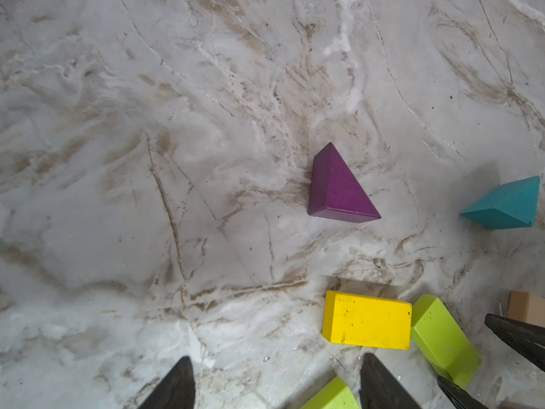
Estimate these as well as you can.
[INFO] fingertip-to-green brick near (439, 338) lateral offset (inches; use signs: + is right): 4.6
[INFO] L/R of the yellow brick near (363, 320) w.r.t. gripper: right
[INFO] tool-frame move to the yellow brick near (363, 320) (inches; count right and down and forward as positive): [2.3, 1.8, 2.5]
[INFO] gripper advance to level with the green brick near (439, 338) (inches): 2.7
